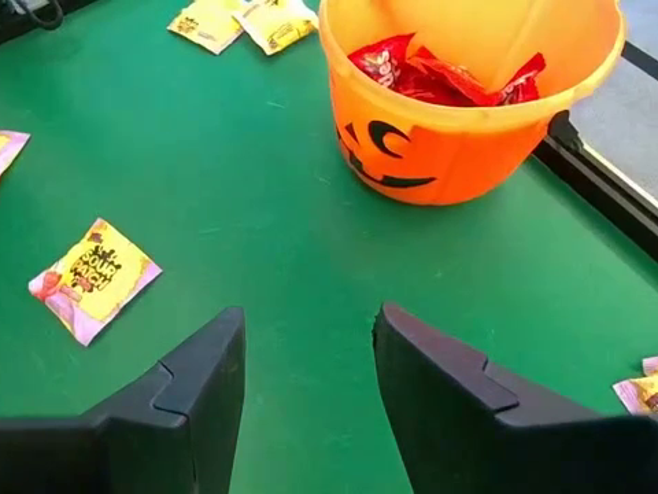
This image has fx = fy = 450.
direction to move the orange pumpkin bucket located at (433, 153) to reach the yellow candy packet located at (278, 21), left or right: left
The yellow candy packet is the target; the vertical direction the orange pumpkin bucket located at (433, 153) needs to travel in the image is up.
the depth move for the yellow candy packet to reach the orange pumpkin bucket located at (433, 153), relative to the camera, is closer
